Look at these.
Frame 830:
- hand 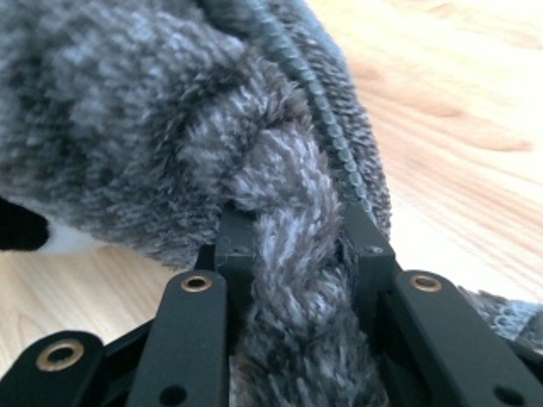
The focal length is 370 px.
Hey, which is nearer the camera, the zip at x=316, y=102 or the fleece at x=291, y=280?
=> The fleece is closer to the camera.
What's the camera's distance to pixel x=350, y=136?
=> 10 centimeters from the camera.
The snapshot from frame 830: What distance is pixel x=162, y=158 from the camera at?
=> Roughly 8 centimeters from the viewpoint.
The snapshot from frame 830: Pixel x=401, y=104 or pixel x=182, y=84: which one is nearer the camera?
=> Going with pixel x=182, y=84.
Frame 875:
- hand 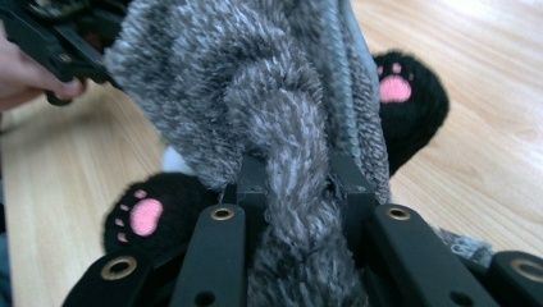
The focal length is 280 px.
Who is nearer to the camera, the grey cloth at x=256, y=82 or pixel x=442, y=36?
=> It's the grey cloth at x=256, y=82.
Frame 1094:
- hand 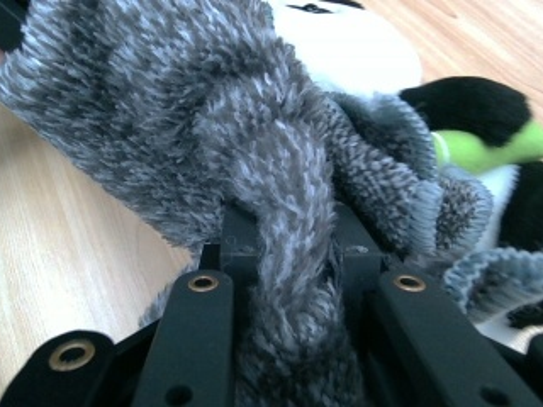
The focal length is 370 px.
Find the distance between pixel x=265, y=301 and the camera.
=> Depth: 7 centimeters.
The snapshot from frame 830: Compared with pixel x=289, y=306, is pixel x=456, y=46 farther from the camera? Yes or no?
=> yes
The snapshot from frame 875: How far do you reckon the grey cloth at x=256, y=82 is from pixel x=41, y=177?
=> approx 31 centimeters
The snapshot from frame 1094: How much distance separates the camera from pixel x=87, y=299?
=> Maybe 24 centimeters.
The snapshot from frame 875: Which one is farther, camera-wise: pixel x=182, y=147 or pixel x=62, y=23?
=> Pixel x=62, y=23 sits farther back.
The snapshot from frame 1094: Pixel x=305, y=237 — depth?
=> 8 centimeters from the camera.
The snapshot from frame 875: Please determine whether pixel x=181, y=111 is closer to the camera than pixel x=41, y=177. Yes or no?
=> yes
